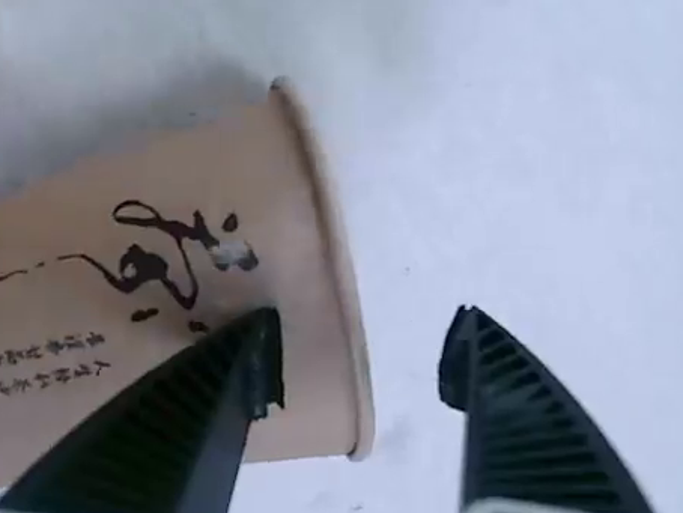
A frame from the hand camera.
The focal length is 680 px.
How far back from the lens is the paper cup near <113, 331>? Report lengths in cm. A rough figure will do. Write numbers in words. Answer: thirteen centimetres
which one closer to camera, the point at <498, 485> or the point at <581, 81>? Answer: the point at <498, 485>
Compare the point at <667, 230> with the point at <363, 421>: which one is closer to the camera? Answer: the point at <363, 421>
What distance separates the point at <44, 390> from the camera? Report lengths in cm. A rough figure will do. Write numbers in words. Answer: thirteen centimetres
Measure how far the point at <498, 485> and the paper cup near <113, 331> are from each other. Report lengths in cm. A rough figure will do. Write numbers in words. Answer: eight centimetres
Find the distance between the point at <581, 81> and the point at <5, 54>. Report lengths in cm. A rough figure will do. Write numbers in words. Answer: thirteen centimetres
